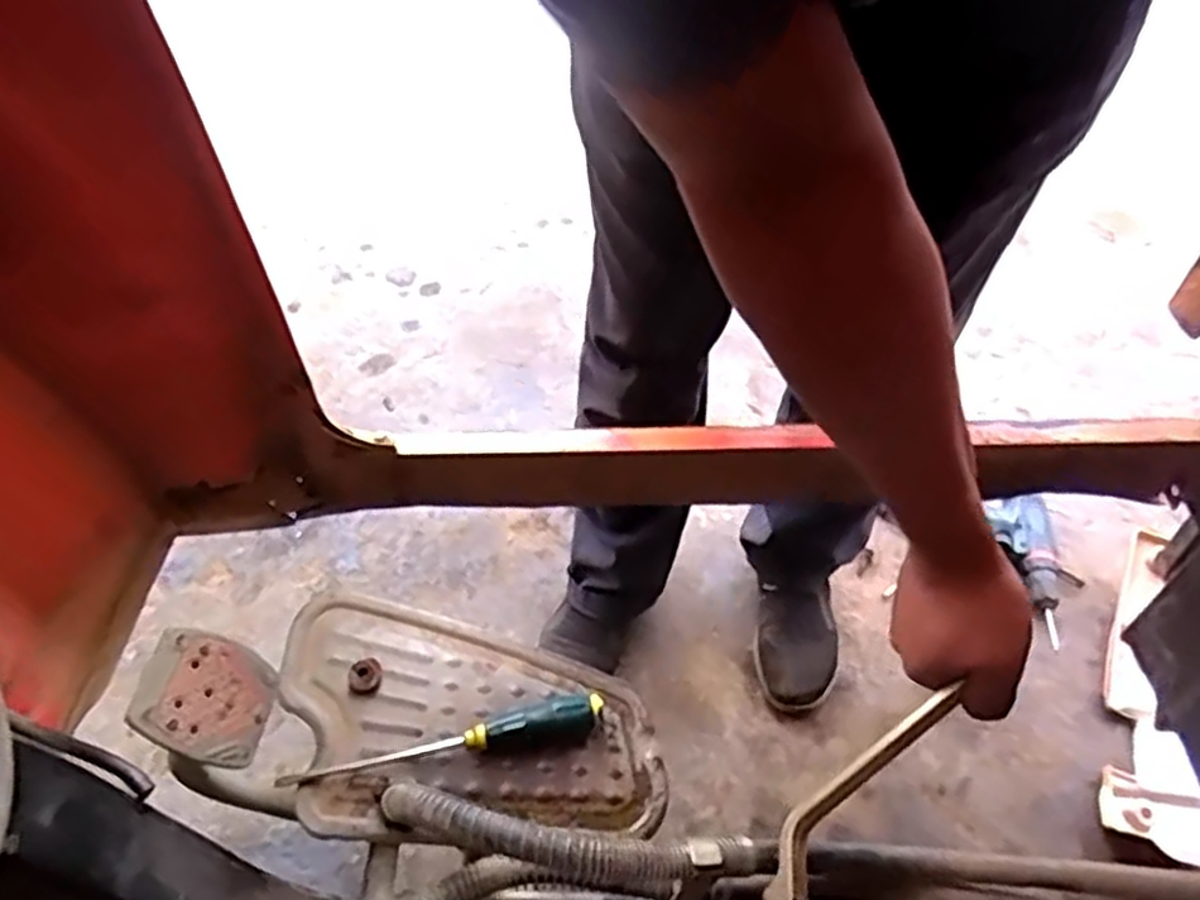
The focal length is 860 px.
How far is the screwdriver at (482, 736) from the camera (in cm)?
67.0
